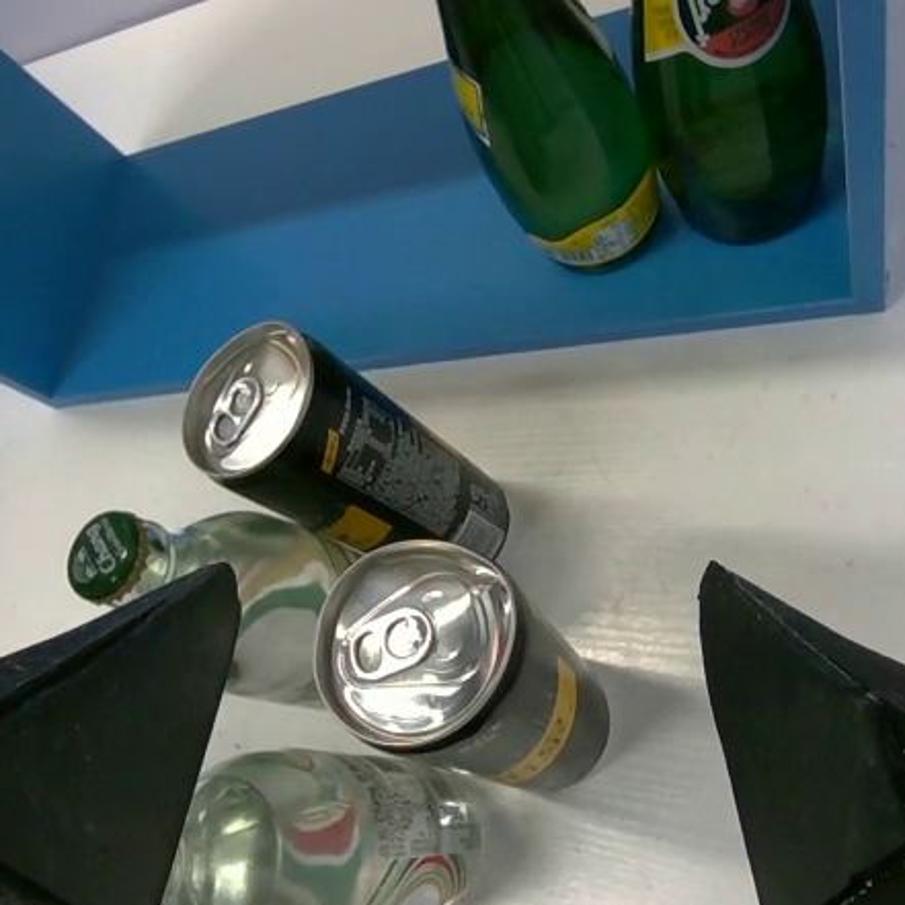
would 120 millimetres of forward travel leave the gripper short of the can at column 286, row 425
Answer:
no
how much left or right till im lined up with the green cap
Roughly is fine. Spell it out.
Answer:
one hundred five millimetres left
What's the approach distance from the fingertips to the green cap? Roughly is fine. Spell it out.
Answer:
fifty-one millimetres
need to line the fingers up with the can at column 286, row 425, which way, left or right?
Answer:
left
